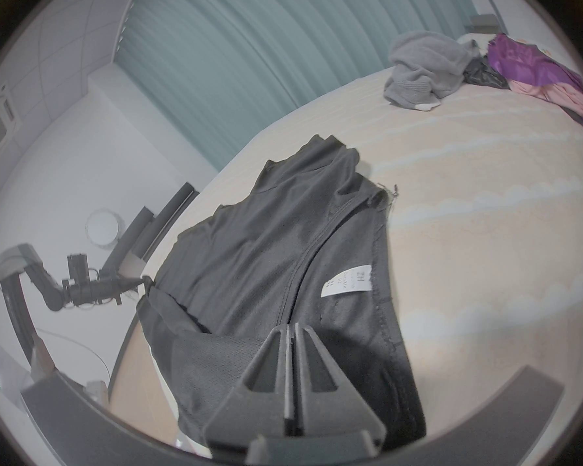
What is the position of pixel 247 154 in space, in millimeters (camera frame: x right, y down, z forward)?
(-205, -371, 748)

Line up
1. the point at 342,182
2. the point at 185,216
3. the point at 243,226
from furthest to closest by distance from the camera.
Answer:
the point at 185,216, the point at 243,226, the point at 342,182

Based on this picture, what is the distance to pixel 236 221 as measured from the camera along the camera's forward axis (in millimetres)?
264

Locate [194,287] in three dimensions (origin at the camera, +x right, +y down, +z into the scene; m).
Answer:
(-0.136, 0.075, 0.210)

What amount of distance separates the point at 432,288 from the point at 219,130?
230.9 cm

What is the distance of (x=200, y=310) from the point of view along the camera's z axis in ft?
0.542

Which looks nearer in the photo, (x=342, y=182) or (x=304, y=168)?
(x=342, y=182)

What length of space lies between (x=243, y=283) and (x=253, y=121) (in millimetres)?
1858

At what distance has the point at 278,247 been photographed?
0.161 metres

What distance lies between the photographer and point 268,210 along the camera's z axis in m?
0.214

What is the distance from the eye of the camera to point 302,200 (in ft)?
0.547

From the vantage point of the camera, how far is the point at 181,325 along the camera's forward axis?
0.160m

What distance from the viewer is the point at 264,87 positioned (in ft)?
3.977

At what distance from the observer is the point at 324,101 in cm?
66.5

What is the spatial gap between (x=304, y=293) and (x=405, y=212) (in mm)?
98

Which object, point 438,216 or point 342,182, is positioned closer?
point 438,216

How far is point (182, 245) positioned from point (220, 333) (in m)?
0.371

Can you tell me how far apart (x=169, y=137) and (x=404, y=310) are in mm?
2802

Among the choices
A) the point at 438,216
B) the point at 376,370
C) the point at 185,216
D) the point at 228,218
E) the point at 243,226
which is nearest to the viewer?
the point at 376,370

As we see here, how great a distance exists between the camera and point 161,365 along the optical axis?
13.5 centimetres

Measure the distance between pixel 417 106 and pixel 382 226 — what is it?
23.9cm

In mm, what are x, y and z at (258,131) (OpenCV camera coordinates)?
(-345, -1077, 1614)

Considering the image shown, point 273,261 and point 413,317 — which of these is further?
point 273,261
